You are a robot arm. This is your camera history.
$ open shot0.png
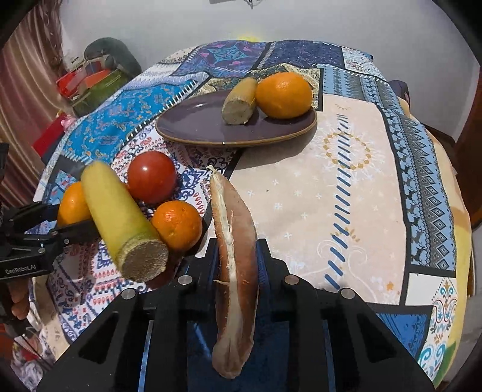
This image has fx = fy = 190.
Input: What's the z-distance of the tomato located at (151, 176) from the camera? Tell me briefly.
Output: About 5.6 inches from the camera.
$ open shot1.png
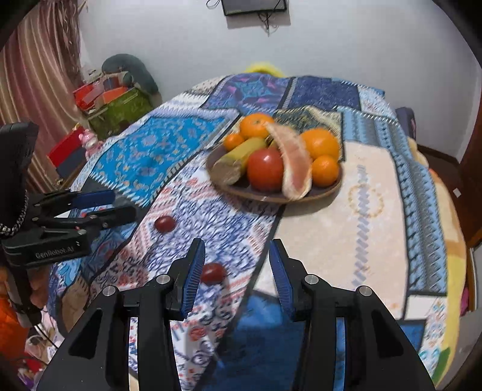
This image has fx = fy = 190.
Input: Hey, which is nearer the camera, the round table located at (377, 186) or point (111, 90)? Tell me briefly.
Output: The round table located at (377, 186) is nearer.
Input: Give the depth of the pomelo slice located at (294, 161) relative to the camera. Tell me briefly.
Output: Looks like 7.5 inches.
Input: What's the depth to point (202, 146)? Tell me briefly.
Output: 13.1 inches.
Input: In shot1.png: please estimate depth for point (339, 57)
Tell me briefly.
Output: It's 31.5 inches away.
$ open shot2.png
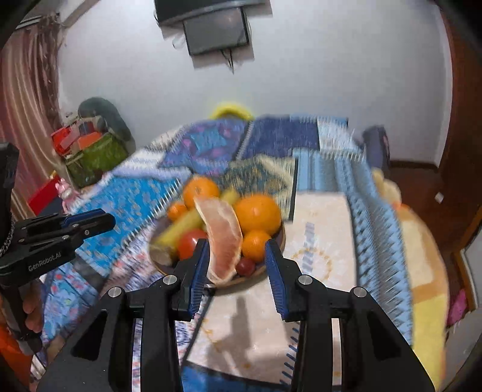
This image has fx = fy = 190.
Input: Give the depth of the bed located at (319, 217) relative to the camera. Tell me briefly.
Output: Roughly 10.1 inches from the viewpoint.
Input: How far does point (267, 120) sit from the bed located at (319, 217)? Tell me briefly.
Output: Roughly 15.9 inches in a straight line.
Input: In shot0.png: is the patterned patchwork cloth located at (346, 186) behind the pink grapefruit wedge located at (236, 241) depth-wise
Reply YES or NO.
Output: YES
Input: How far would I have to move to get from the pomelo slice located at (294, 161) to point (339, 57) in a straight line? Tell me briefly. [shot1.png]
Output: Best guess: 48.6 inches.
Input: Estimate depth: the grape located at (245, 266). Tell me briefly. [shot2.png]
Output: 7.4 inches or so.
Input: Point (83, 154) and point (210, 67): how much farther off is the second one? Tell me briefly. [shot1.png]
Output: Point (210, 67) is 14.4 inches farther back.
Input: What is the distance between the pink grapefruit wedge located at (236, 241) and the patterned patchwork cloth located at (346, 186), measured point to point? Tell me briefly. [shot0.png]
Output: Roughly 4.3 inches in a straight line.
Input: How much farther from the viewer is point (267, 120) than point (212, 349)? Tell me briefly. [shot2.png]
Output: Depth difference is 15.9 inches.
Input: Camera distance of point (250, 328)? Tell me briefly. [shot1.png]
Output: Approximately 5.1 inches.
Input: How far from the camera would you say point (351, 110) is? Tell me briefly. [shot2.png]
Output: Depth: 40.7 inches.
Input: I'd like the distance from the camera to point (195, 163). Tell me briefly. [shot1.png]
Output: Estimated at 11.3 inches.
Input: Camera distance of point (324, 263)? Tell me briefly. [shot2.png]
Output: It's 7.9 inches away.
